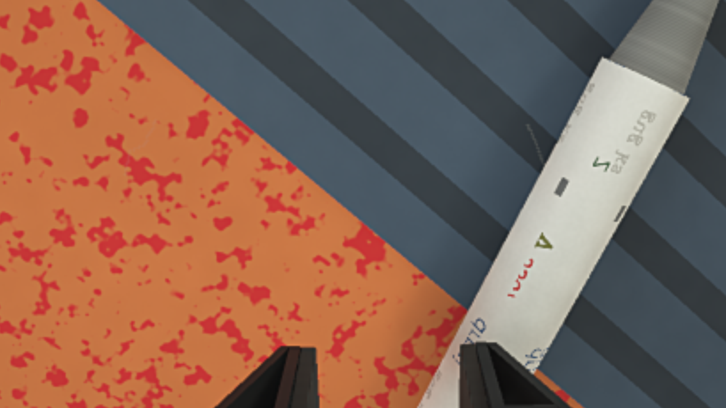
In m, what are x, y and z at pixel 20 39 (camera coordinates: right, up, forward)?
(-0.057, 0.027, 0.126)

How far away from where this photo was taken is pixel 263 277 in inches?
5.39

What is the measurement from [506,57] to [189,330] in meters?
0.08

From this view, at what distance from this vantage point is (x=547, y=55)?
0.12m

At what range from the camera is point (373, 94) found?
12.6cm

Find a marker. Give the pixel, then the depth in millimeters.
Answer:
(574, 204), 115 millimeters

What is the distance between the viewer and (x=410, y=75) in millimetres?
125

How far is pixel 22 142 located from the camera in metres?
0.13

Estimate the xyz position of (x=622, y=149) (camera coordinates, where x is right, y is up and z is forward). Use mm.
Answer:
(40, 8, 112)

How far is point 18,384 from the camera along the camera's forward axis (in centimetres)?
14.5

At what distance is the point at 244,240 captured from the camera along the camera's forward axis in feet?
0.44

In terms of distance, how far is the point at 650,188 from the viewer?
129mm
